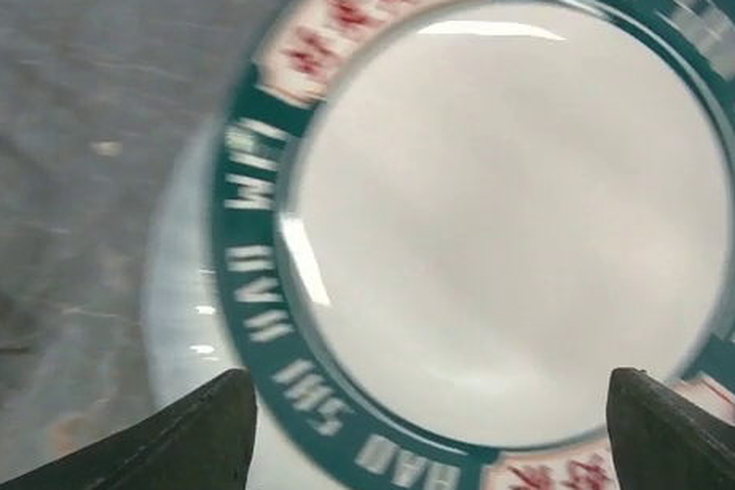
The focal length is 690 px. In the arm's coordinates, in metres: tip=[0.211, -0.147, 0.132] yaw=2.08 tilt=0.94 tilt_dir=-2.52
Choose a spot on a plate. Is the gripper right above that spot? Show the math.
Plate: pixel (495, 205)
Going straight down, the gripper lands at: (476, 362)
Gap right in the image: about 0.007 m
Gap up in the image: about 0.054 m
Image right, in the arm's axes = (cos(yaw), sin(yaw)) = (cos(2.08), sin(2.08)) = (-0.487, 0.873)
Image up, in the arm's axes = (-sin(yaw), cos(yaw)) = (-0.873, -0.487)
Move = gap right * image right + gap up * image up = 0.007 * (-0.487, 0.873) + 0.054 * (-0.873, -0.487) = (-0.051, -0.020) m
Goal = tip + move = (0.211, -0.147) + (-0.051, -0.020) = (0.160, -0.167) m
Length of the move = sqrt((-0.051)^2 + (-0.020)^2) = 0.055 m
Lined up (within 0.02 m)? 0.055 >= 0.02, so no
